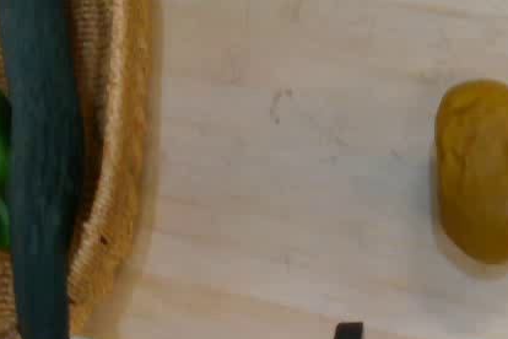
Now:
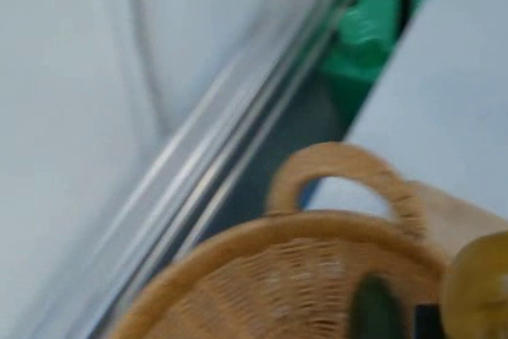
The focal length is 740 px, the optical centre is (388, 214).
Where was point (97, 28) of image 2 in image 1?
out of view
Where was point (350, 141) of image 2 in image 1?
out of view
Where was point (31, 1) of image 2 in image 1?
out of view
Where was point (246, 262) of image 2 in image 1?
out of view
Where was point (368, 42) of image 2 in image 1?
out of view
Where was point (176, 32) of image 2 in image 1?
out of view
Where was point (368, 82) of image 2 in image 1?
out of view
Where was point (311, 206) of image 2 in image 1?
out of view
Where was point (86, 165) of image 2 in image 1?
out of view
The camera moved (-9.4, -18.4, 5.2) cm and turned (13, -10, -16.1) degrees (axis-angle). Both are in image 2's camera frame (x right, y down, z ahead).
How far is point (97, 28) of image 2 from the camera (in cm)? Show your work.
In image 1: out of view, so can't triangulate
Depth by eye ≈ 62.3 cm
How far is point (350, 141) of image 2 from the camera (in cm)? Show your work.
In image 1: out of view, so can't triangulate
Depth by eye ≈ 65.0 cm
